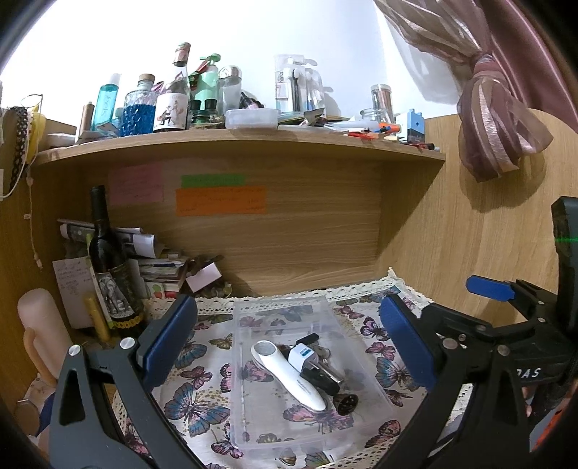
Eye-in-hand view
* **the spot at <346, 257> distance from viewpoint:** 23 in
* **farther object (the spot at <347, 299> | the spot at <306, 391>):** The spot at <347, 299>
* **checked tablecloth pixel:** Not visible
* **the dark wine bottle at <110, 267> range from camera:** 10 in
